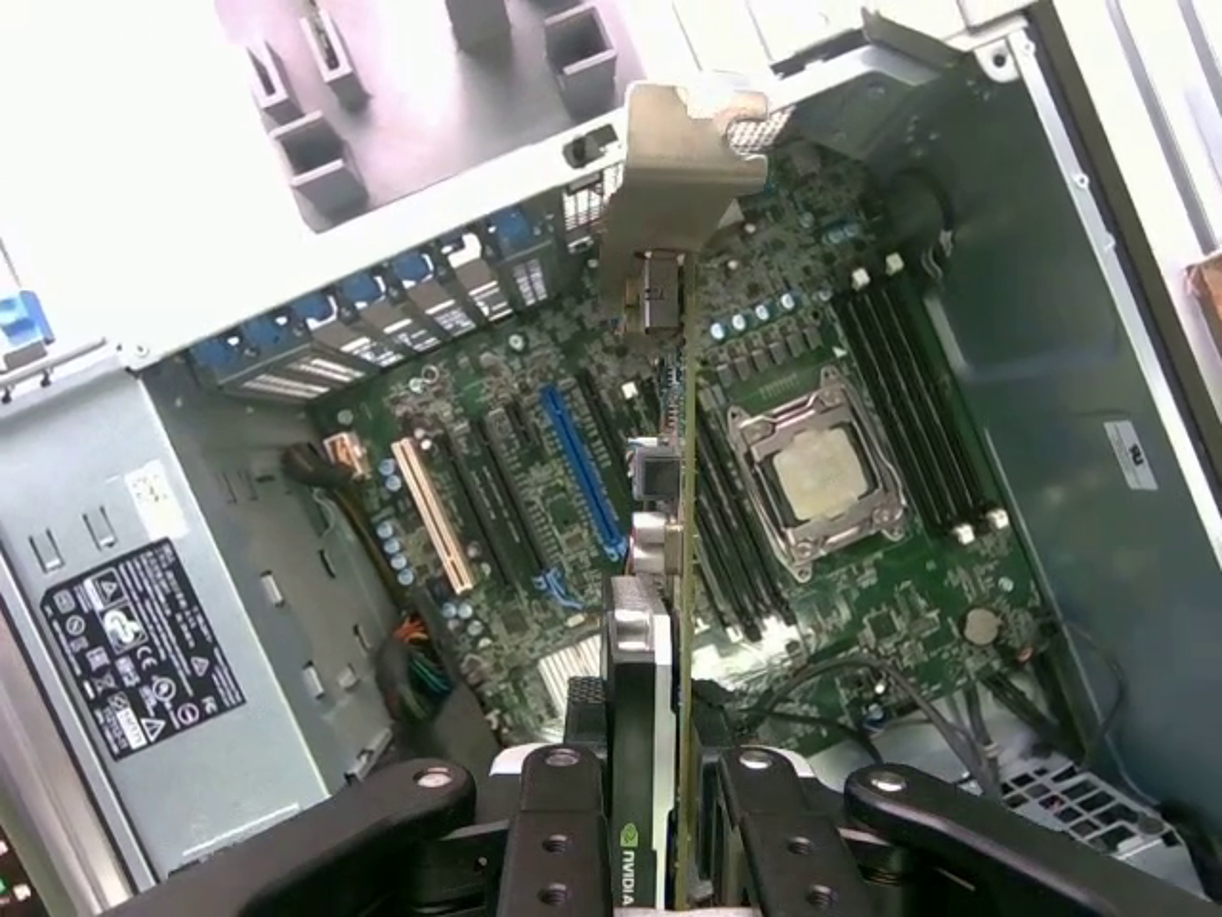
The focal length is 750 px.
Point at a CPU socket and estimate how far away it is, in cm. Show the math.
Location: (821, 478)
Endpoints: (787, 404), (849, 544)
Size in pixels = √((849 - 787)² + (544 - 404)²) = 153 px
Physical size ≈ 8.3 cm
Depth = focal length · physical size / size in pixels = 750 · 8.3 / 153 = 40.7 cm
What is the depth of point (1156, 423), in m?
0.268
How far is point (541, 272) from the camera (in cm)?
33.5
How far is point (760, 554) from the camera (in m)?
0.407
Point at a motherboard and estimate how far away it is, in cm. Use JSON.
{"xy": [854, 533], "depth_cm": 40.6}
